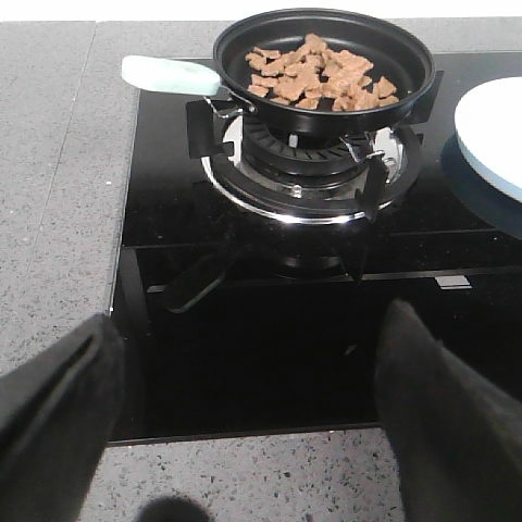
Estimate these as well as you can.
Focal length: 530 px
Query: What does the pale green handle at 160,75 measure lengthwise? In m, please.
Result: 0.062 m
